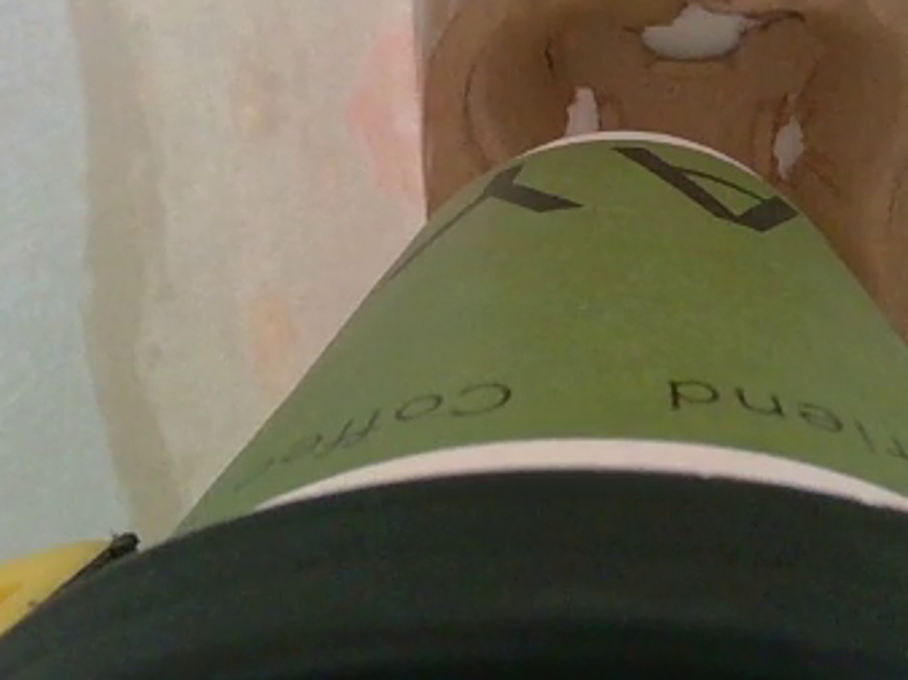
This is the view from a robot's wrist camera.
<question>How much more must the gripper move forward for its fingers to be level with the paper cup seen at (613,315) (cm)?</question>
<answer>Estimated 1.2 cm.</answer>
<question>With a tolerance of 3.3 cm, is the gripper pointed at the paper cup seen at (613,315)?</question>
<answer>Yes</answer>
